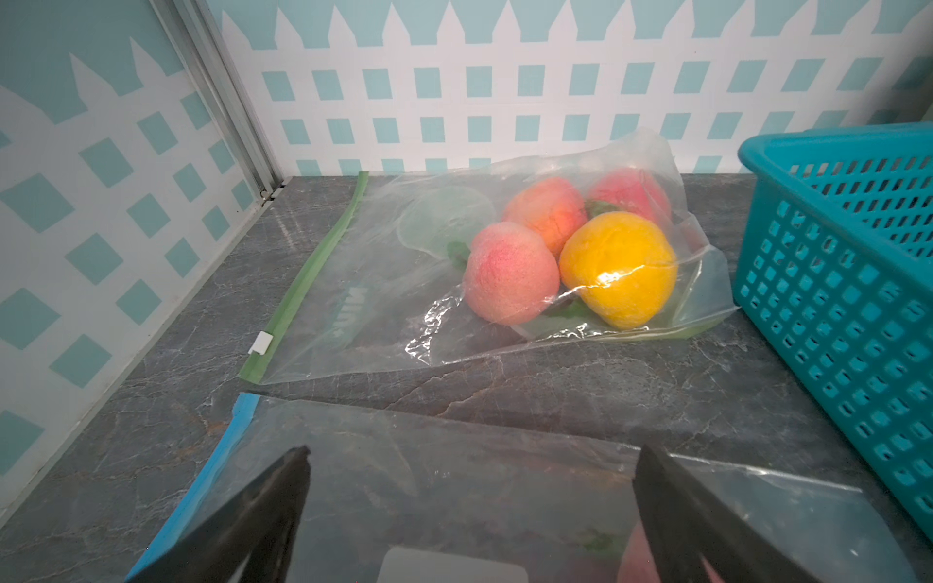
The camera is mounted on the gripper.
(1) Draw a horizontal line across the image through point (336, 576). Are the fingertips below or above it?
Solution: above
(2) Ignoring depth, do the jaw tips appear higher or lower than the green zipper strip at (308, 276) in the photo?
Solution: lower
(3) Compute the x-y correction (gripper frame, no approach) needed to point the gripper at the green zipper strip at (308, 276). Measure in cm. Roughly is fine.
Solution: left: 14 cm / down: 4 cm
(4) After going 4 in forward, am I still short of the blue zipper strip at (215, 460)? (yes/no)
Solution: no
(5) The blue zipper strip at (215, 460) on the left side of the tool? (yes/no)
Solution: yes
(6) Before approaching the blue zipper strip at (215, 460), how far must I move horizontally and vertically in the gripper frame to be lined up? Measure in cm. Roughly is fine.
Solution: left: 15 cm / down: 8 cm
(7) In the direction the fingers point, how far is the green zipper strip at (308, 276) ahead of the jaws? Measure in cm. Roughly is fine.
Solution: 20 cm
